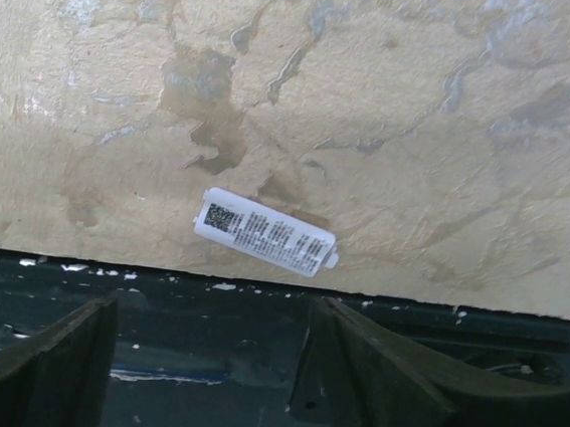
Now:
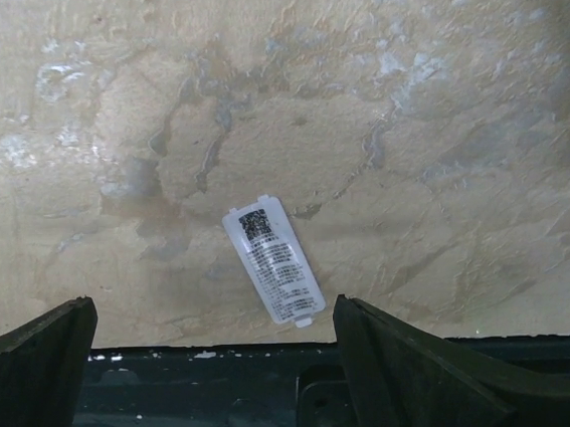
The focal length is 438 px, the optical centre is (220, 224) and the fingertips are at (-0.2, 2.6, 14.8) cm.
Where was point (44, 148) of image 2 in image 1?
[118, 19]
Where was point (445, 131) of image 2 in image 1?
[526, 83]
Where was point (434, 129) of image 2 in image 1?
[516, 79]
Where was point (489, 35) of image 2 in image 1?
out of view
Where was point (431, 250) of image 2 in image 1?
[474, 210]
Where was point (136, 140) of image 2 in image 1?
[219, 30]
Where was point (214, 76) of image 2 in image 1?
out of view
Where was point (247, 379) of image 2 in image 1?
[259, 319]
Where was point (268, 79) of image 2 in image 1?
out of view
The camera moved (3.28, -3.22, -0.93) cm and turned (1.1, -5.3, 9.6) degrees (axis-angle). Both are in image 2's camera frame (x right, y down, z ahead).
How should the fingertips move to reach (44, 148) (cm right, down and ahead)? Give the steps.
Match in image 1: (118, 19)
Lens distortion: small
With the camera's turn undone = (118, 19) rotated by (-1.1, 5.3, -9.6) degrees = (130, 49)
Parallax in y = 49 - 148 = -99 px
Pixels from centre = 49 - 224 = -175 px
Depth = (focal length · move down - pixels from centre · move ahead) / parallax = (438 · (-3.22) - (-175) · (-0.93)) / (-99) = (-1410.36 - 162.75) / (-99) = -1573.11 / (-99) = 15.9 cm
Right of the camera = (x - centre x) · depth / focal length = (44 - 220) · 15.9 / 438 = -6.4 cm
Down from the camera = (y - centre y) · depth / focal length = (148 - 224) · 15.9 / 438 = -2.8 cm
From the fingertips = (right, down, depth) - fingertips = (-6.4, -2.8, 15.9) - (-0.2, 2.6, 14.8) = (-6.2, -5.4, 1.1) cm
Between the fingers? no
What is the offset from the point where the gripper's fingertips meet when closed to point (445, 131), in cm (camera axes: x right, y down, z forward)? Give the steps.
Match in image 1: (526, 83)
Lens distortion: small
With the camera's turn undone = (526, 83) rotated by (-1.1, 5.3, -9.6) degrees = (558, 27)
Parallax in x = 558 - 445 = 113 px
Pixels from centre = 558 - 220 = 338 px
Depth = (focal length · move right - pixels from centre · move ahead) / parallax = (438 · 3.28 - 338 · (-0.93)) / 113 = (1436.64 - (-314.34)) / 113 = 1750.98 / 113 = 15.5 cm
Right of the camera = (x - centre x) · depth / focal length = (445 - 220) · 15.5 / 438 = 8.0 cm
Down from the camera = (y - centre y) · depth / focal length = (131 - 224) · 15.5 / 438 = -3.3 cm
From the fingertips = (right, down, depth) - fingertips = (8.0, -3.3, 15.5) - (-0.2, 2.6, 14.8) = (8.2, -5.9, 0.7) cm
Between the fingers? no
